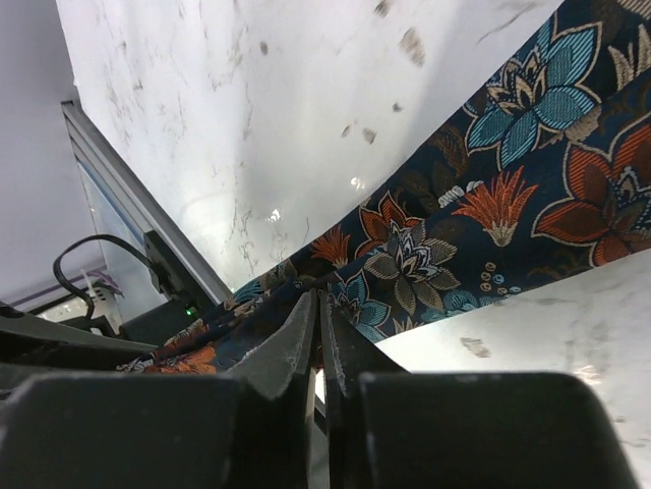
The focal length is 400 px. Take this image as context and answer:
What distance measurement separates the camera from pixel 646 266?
0.096 metres

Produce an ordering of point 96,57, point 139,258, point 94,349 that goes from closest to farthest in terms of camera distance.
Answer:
point 94,349
point 96,57
point 139,258

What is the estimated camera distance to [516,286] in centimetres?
11.1

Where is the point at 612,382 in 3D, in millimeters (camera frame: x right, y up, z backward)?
(83, -39, -113)

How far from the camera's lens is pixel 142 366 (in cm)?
15.4

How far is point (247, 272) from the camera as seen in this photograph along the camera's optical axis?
0.268 meters

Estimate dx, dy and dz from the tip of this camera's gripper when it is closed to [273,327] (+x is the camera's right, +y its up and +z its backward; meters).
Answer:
(-0.019, -0.012, -0.012)

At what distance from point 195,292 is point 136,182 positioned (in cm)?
12.7

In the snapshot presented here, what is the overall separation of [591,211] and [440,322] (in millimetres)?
75

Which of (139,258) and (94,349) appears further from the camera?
(139,258)

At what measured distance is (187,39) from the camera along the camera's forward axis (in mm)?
207

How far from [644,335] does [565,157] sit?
0.053 meters

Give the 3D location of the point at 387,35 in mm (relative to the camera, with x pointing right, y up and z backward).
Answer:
(20, 65, -122)

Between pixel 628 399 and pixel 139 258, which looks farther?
pixel 139 258

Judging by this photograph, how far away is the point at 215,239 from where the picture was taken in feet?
0.939

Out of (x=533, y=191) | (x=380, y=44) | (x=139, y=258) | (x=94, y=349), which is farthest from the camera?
(x=139, y=258)

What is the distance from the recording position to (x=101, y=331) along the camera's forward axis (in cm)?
31.0

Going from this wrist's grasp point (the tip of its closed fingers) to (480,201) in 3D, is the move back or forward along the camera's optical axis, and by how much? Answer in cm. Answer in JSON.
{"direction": "back", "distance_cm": 3.9}

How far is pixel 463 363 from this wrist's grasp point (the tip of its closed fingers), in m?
0.062

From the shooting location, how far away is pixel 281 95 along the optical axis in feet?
0.557

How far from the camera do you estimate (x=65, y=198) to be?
54.6 cm

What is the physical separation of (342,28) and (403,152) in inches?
1.83

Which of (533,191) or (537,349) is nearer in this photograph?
(533,191)

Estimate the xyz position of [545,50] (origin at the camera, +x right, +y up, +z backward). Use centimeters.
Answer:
(5.2, 4.5, -9.1)

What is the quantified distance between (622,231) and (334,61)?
0.339 feet

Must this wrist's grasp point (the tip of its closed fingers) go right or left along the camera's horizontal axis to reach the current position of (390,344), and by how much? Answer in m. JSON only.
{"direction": "right", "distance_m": 0.033}

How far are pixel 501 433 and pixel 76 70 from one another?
17.87 inches
